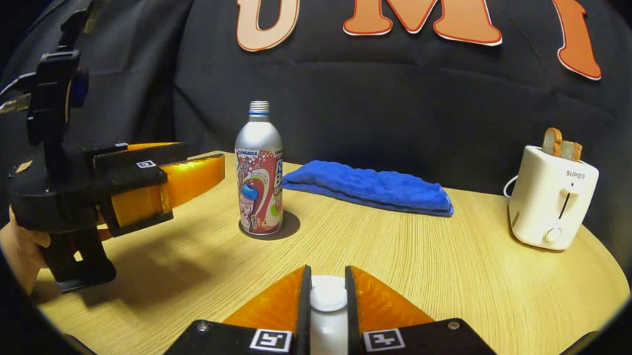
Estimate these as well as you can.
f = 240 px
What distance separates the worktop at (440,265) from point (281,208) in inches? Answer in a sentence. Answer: I get 8.9 in.
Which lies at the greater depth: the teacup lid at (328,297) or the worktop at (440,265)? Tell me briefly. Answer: Probably the worktop.
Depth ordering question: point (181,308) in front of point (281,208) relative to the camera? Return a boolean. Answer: True
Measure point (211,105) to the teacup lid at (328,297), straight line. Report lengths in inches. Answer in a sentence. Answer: The distance is about 29.2 in.
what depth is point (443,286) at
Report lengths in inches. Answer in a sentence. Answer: It's 7.9 in away.
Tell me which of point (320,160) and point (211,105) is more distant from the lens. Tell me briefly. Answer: Point (211,105).
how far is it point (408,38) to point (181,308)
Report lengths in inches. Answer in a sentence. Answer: It's about 23.7 in.
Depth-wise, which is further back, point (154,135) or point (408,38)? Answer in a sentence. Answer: Point (154,135) sits farther back.
